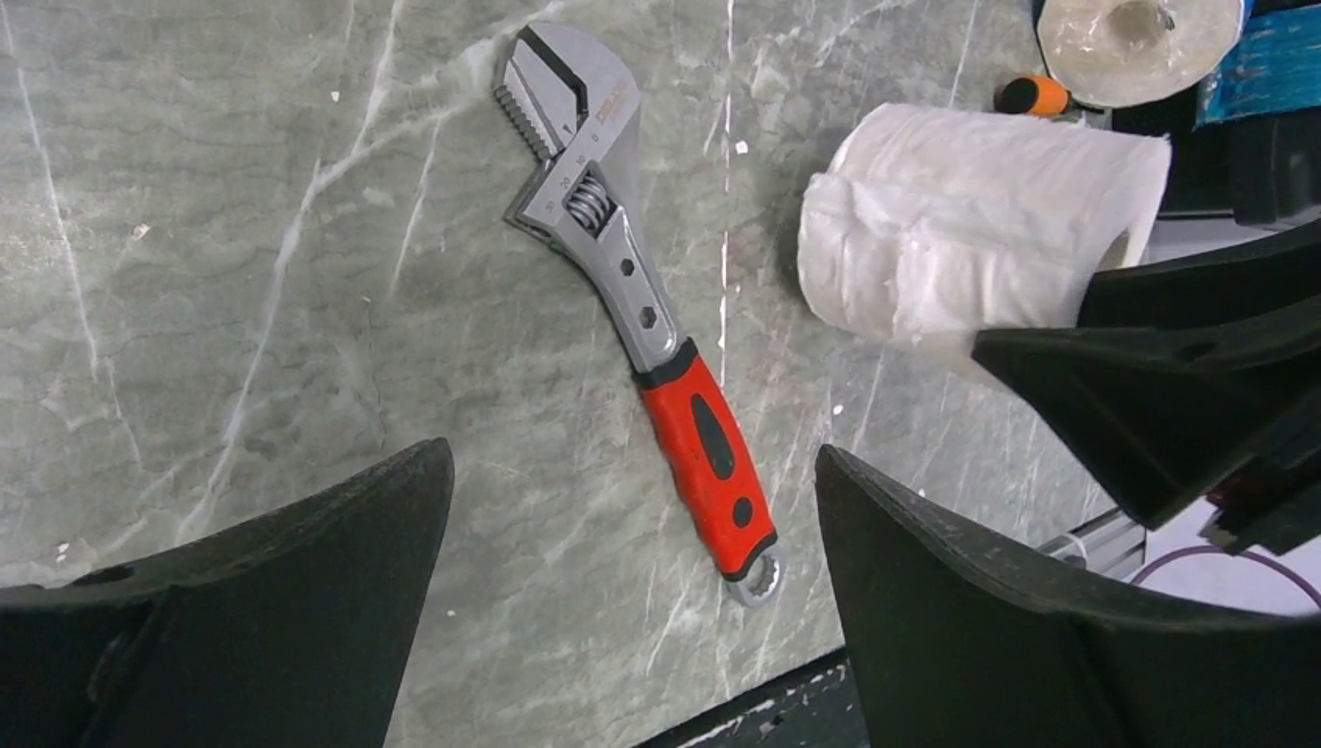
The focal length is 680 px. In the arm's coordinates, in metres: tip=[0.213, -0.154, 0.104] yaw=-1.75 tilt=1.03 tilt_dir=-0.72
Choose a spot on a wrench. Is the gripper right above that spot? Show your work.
Wrench: pixel (566, 86)
Going straight down, the gripper lands at: (453, 417)
Gap right in the picture ≈ 0.031 m
Gap up in the picture ≈ 0.108 m
Picture right, in the arm's axes = (cos(yaw), sin(yaw)) = (cos(-1.75), sin(-1.75)) = (-0.178, -0.984)
Picture up, in the arm's axes = (-sin(yaw), cos(yaw)) = (0.984, -0.178)
Move = gap right · picture right + gap up · picture up = 0.031 · (-0.178, -0.984) + 0.108 · (0.984, -0.178) = (0.101, -0.050) m
New position = tip + move = (0.213, -0.154) + (0.101, -0.050) = (0.314, -0.204) m
Length of the move = √(0.101² + (-0.050)²) = 0.113 m
Lined up (within 0.02 m)? 0.113 ≥ 0.02, so no
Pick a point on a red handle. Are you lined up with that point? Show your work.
Red handle: pixel (700, 435)
Going straight down, the gripper lands at: (453, 417)
Gap right in the picture ≈ 0.096 m
Gap up in the picture ≈ -0.012 m
Picture right, in the arm's axes = (cos(yaw), sin(yaw)) = (cos(-1.75), sin(-1.75)) = (-0.178, -0.984)
Picture up, in the arm's axes = (-sin(yaw), cos(yaw)) = (0.984, -0.178)
Move = gap right · picture right + gap up · picture up = 0.096 · (-0.178, -0.984) + (-0.012) · (0.984, -0.178) = (-0.029, -0.092) m
New position = tip + move = (0.213, -0.154) + (-0.029, -0.092) = (0.184, -0.246) m
Length of the move = √((-0.029)² + (-0.092)²) = 0.096 m
Lined up (within 0.02 m)? 0.096 ≥ 0.02, so no
